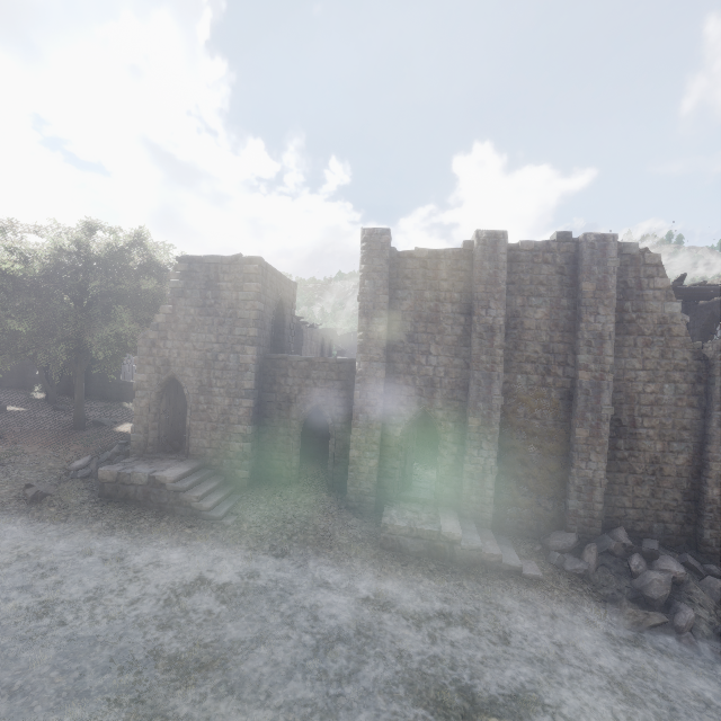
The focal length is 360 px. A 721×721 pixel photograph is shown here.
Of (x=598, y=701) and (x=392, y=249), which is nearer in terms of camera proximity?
(x=598, y=701)

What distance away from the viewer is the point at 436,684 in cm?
920

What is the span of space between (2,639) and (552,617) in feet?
50.9

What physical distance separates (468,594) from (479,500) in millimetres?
3911

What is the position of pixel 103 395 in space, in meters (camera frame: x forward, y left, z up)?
(32.41, 23.14, -3.19)

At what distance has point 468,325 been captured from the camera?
1582 cm

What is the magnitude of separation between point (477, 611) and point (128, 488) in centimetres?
1413

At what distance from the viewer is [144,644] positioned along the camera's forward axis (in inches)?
372

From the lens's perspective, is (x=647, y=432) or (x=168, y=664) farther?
(x=647, y=432)

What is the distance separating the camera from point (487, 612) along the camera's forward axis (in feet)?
38.1

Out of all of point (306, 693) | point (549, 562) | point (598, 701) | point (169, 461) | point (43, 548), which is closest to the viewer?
point (306, 693)

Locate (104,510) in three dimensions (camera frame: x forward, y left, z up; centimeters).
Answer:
(1448, 1029, -604)

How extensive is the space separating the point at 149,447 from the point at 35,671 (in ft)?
32.2

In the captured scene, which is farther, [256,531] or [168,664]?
[256,531]

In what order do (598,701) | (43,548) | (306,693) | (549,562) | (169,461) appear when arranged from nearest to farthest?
(306,693) → (598,701) → (43,548) → (549,562) → (169,461)

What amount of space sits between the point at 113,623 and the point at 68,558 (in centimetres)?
359

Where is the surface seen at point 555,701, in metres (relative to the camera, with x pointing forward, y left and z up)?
(9.09, -4.93, -8.60)

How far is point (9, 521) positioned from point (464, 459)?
17.7 m

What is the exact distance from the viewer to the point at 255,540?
13828mm

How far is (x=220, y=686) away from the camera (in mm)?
8602

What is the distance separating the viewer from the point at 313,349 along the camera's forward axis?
36.6 meters

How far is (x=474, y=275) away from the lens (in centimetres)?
1541

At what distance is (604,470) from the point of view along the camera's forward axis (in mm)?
14641
